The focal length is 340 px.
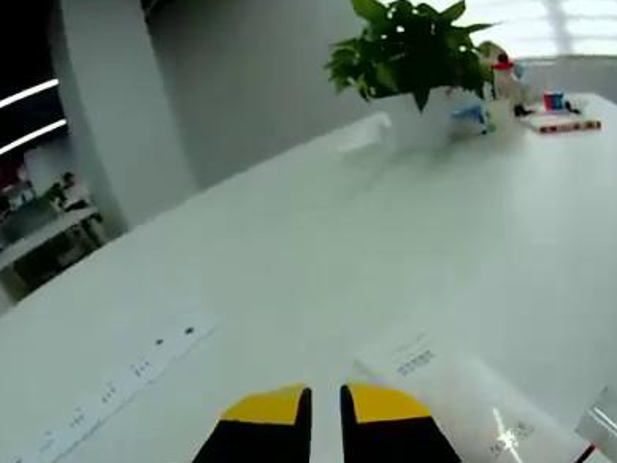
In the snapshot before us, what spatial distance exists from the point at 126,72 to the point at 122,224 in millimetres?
1169

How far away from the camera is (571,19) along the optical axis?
1167 mm

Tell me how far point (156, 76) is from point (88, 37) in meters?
0.69

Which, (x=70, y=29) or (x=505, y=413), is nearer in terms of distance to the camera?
(x=505, y=413)

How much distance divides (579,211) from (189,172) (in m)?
2.68

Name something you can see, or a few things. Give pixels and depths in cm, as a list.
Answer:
- potted plant (411, 62): 58.4 cm

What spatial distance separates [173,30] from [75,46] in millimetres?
1302

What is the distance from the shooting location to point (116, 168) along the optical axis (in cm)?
210.8

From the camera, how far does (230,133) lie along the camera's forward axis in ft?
9.75

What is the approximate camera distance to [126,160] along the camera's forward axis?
2.16 meters

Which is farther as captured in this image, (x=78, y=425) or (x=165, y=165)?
(x=165, y=165)

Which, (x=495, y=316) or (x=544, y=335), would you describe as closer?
(x=544, y=335)

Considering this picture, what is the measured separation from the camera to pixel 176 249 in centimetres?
49.6

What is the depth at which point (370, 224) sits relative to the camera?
0.39 m

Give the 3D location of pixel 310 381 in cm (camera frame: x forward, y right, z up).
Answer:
(19.4, 0.1, -9.3)

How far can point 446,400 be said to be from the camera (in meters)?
0.15

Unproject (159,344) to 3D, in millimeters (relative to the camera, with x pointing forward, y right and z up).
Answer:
(270, -135, -102)

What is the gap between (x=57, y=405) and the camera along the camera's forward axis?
20.6 cm
